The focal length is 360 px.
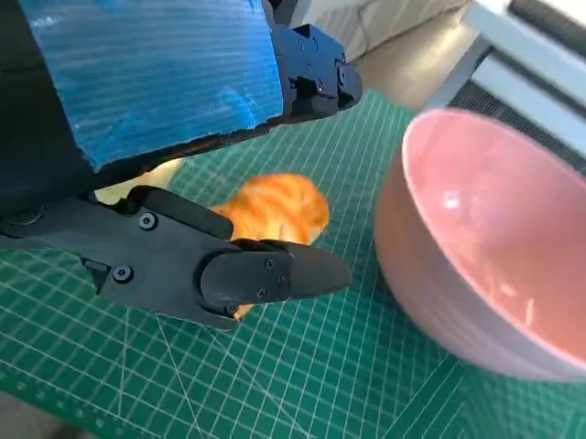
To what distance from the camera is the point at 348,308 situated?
0.25 meters

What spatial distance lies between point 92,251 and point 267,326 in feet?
0.51

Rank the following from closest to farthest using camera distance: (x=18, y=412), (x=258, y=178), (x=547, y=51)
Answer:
(x=18, y=412) → (x=258, y=178) → (x=547, y=51)

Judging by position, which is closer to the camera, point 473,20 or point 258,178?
point 258,178

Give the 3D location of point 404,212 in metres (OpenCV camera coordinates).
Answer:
(0.059, -0.005, 0.187)

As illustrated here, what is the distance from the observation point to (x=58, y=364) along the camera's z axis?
0.553 feet

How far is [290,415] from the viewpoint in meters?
0.19

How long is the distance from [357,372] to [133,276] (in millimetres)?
178

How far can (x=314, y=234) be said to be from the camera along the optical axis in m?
0.23

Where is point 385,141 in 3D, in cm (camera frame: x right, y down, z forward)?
(10.2, -8.8, 38.9)

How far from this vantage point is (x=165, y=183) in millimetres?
251

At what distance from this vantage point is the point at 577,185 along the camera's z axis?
26.9 centimetres

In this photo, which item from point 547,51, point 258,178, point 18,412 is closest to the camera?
point 18,412

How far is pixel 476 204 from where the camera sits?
11.98 inches

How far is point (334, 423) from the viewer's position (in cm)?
19.8

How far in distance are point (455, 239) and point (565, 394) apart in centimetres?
14.0

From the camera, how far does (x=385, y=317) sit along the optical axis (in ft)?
0.83

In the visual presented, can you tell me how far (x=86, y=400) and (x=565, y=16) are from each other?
1.04 meters

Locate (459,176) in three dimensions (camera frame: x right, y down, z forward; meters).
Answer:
(0.137, -0.037, 0.293)

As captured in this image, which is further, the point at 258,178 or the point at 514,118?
the point at 514,118

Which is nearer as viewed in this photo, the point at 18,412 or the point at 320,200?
the point at 18,412

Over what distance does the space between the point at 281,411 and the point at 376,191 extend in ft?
0.69

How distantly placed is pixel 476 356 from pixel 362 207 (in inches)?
6.10
